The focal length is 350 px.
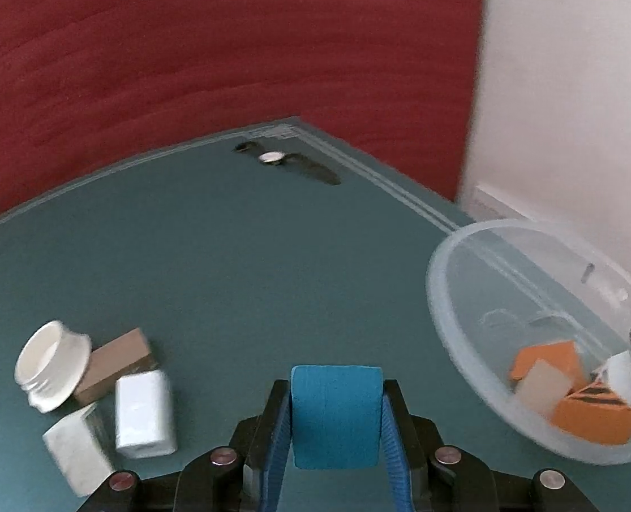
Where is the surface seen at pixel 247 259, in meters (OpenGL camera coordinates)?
(-0.056, -0.002, -0.287)

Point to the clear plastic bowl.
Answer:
(436,309)

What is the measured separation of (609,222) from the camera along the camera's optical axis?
56.9 cm

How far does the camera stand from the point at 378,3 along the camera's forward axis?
54.1cm

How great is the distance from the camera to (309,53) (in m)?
0.551

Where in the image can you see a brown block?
(116, 363)

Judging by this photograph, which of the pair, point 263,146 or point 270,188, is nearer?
point 270,188

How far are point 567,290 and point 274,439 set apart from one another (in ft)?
0.972

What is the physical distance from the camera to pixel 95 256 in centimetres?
29.5

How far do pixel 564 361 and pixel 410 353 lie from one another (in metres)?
0.101

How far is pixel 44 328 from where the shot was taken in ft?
0.609

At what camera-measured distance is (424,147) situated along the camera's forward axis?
2.637 feet

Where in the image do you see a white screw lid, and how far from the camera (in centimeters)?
[52,363], 16.1 centimeters

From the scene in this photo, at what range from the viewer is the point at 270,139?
0.516 m

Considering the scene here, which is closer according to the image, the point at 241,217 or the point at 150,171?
the point at 241,217

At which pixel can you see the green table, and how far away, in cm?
(253, 269), 27.7 cm

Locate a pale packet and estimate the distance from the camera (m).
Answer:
[73,447], 0.132 m

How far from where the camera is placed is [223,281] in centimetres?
26.6

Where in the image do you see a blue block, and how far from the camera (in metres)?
[335,421], 0.104 metres

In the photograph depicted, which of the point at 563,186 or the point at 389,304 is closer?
the point at 389,304

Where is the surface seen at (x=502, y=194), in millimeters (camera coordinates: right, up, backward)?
(496, 178, -839)

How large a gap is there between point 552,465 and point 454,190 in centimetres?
91.3

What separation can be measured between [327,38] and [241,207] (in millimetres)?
408
